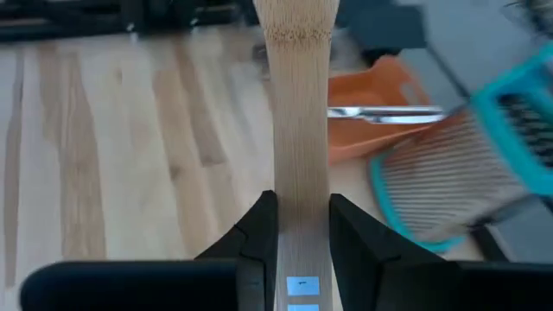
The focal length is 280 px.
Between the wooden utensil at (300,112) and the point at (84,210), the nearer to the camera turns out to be the wooden utensil at (300,112).
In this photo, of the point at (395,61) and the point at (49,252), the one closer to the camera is the point at (49,252).
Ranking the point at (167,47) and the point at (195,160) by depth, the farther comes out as the point at (167,47).
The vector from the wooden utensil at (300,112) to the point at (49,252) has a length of 37.5 cm.
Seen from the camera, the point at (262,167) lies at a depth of 42.0 cm.
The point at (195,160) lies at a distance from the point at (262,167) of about 9.7 cm.
